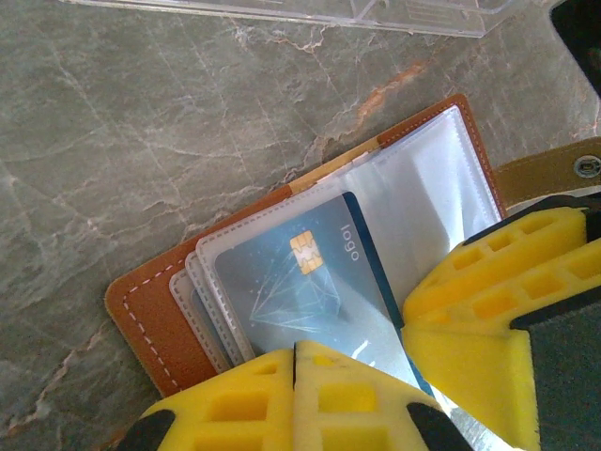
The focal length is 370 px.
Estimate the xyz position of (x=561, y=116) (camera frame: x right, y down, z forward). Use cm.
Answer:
(17.5, -7.3, 24.1)

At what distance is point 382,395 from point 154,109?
85mm

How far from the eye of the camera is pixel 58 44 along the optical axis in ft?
0.276

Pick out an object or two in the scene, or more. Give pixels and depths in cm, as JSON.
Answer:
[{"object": "pale blue-grey credit card", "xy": [310, 272], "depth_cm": 10.6}]

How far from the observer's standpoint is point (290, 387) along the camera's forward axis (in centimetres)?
6.9

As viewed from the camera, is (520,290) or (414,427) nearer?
(414,427)

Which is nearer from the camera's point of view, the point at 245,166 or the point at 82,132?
the point at 82,132

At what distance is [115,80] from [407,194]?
3.96 inches

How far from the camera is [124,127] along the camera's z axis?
0.295ft

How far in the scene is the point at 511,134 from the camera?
200 millimetres

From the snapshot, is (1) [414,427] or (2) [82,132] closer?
(1) [414,427]

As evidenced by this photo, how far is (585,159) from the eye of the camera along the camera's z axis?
13.6 cm

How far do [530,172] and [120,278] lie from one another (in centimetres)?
16.1

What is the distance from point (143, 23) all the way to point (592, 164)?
0.157m

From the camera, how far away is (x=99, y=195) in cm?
8.5

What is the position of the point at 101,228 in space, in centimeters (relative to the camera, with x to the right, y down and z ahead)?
(-4.5, 0.1, 8.4)

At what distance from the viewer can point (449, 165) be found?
6.07 inches

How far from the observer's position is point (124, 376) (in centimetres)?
8.3
